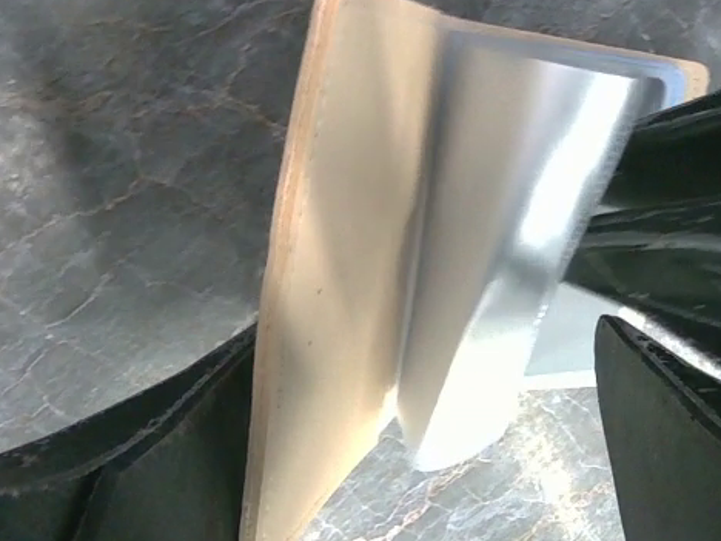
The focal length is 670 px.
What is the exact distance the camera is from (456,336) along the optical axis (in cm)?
13.7

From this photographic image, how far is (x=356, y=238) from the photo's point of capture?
0.384 feet

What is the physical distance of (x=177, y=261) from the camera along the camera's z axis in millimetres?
162

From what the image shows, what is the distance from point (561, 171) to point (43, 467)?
92mm

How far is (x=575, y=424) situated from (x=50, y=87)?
0.18 meters

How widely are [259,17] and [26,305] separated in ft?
0.27

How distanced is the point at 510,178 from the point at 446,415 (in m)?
0.06

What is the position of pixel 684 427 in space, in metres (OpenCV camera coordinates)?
(0.045, 0.022, 0.088)

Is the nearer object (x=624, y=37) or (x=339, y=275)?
(x=339, y=275)

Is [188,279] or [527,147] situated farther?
[188,279]

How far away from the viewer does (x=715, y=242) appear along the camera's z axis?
11.1 cm

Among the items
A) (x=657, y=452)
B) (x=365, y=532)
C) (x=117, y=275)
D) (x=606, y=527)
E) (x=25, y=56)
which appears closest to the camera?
(x=657, y=452)

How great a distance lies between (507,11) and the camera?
16.1cm

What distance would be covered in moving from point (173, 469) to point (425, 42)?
3.28 inches

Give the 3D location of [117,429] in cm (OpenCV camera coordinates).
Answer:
(-3.1, 2.1, 9.2)

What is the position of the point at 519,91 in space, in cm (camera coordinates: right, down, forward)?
(2.9, -3.2, 11.7)

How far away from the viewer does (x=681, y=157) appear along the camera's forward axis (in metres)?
0.13

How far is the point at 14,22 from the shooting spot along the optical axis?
0.14 m

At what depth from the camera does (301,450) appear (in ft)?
0.40

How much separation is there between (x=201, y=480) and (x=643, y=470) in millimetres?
71

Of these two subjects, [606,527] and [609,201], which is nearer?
[609,201]

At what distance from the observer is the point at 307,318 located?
0.11 meters

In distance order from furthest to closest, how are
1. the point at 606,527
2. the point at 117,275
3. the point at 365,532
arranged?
the point at 606,527
the point at 365,532
the point at 117,275
